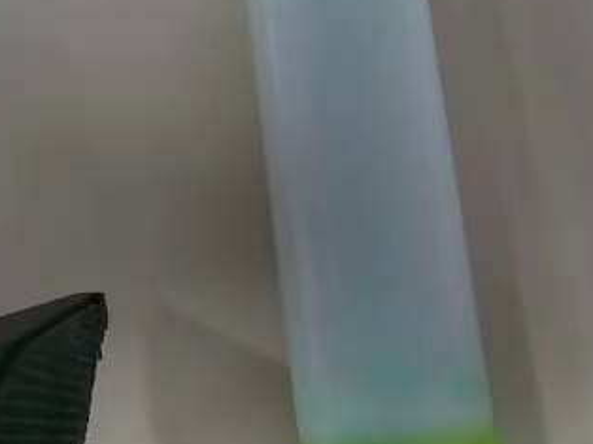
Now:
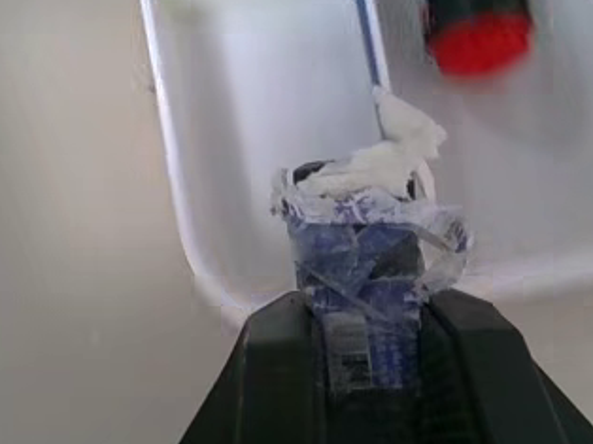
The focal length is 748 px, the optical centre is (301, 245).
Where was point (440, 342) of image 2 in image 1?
on the gripper
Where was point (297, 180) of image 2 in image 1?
moved
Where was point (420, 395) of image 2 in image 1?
on the gripper
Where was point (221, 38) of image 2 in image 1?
out of view
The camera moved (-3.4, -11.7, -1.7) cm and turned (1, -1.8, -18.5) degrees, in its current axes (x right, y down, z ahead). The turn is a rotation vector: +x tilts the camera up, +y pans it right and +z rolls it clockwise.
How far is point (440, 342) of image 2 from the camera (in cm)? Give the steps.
In image 1: it moves with the camera, so can't triangulate
Depth by eye: about 7.9 cm
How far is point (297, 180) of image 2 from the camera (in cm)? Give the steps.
In image 1: it moved, so can't triangulate
Depth by eye: about 9.3 cm
